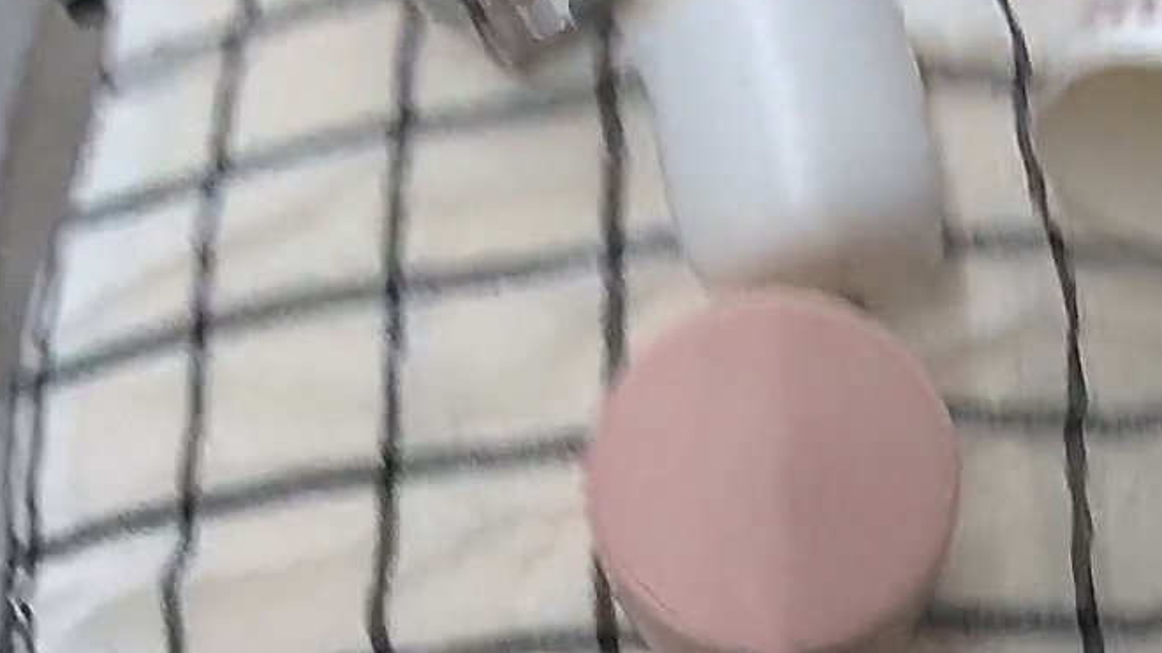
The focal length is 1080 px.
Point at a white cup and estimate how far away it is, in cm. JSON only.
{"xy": [791, 134], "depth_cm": 23.4}
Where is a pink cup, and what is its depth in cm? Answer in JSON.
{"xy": [775, 472], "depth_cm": 16.6}
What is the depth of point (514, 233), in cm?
29.4
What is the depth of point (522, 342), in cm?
28.6
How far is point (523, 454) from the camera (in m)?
0.279
